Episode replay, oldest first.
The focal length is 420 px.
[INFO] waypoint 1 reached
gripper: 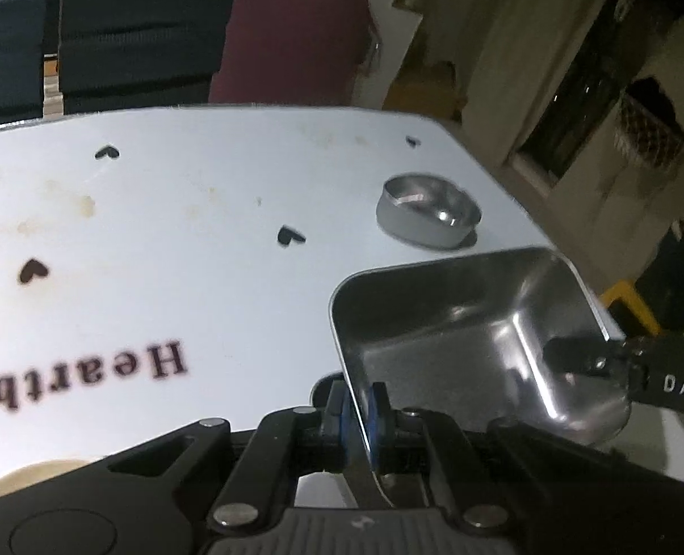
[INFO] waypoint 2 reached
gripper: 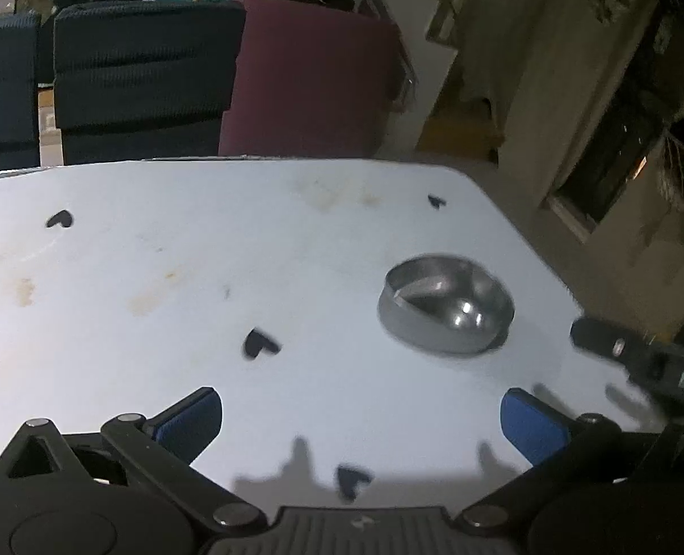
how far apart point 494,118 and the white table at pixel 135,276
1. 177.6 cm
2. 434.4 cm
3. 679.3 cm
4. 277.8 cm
4

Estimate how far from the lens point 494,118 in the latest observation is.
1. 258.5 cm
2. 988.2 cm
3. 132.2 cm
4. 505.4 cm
1

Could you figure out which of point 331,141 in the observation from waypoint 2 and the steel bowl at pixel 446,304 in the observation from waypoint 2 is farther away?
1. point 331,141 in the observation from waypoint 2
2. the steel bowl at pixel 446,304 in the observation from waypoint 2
1

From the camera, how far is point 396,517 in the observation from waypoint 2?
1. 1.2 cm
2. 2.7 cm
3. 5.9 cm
3

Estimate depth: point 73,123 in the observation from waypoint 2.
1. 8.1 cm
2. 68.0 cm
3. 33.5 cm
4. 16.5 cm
2

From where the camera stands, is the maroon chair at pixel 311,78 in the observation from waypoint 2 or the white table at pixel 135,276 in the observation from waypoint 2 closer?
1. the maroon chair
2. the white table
2

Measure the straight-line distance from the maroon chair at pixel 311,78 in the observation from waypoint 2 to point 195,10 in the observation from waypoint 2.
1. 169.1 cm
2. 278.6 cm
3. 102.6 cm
3

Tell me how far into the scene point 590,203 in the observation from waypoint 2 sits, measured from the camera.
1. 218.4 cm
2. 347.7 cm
1

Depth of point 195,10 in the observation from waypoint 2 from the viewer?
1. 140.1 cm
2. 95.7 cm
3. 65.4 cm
3

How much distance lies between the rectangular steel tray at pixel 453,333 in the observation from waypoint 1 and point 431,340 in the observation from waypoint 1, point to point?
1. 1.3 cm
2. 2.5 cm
1

